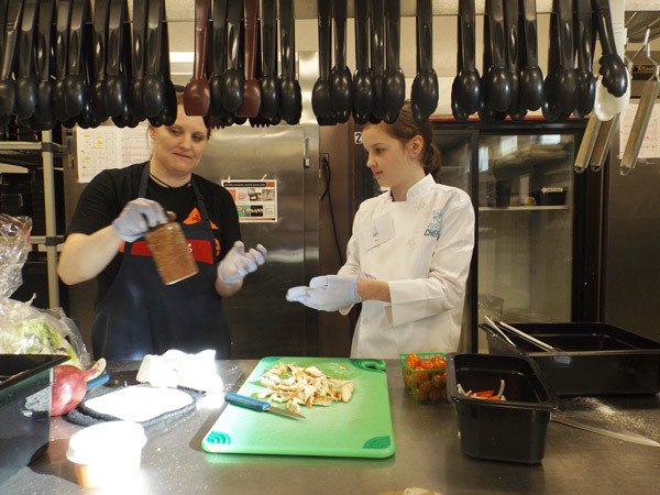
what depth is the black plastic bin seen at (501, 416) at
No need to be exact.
106 cm.

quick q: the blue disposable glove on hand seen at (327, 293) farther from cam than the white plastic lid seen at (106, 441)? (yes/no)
Yes.

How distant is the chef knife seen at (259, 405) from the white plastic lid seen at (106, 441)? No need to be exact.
34 cm.

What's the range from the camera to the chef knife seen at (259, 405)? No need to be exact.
128 cm.

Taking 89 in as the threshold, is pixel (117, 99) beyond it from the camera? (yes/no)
No.

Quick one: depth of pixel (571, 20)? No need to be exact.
107 cm.

